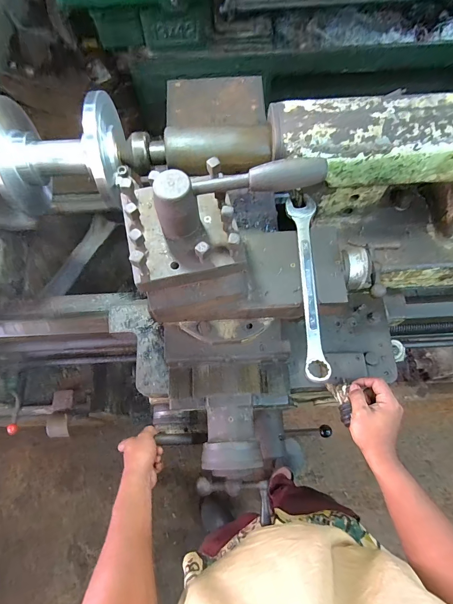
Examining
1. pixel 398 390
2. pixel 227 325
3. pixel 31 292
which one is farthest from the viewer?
pixel 398 390

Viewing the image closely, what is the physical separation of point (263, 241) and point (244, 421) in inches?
12.13

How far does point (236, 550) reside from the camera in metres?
0.42

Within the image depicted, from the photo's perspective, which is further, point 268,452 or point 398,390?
point 398,390

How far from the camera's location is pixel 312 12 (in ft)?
5.73

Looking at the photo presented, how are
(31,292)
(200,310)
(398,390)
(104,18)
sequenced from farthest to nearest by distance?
(104,18) → (398,390) → (31,292) → (200,310)

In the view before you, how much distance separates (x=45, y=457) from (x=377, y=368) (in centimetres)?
143.0

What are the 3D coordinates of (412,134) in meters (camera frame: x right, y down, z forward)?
(0.266, -0.232, 0.495)

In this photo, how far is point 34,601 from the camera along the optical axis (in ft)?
3.75

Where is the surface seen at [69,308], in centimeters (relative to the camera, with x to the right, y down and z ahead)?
(-33.9, 2.1, 69.0)

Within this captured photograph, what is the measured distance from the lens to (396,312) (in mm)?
627

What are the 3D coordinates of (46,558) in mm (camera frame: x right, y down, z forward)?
(-752, 1076, 1200)

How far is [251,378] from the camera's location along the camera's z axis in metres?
0.55

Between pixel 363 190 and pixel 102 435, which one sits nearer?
pixel 363 190

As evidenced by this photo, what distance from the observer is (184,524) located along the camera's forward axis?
4.027ft

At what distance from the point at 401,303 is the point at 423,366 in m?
0.89

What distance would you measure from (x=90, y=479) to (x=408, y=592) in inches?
54.47

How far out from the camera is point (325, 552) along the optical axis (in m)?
0.33

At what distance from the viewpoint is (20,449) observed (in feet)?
4.38

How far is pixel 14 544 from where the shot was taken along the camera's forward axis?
1.23m

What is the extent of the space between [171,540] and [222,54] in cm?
228.1

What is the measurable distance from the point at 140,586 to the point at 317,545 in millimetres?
238
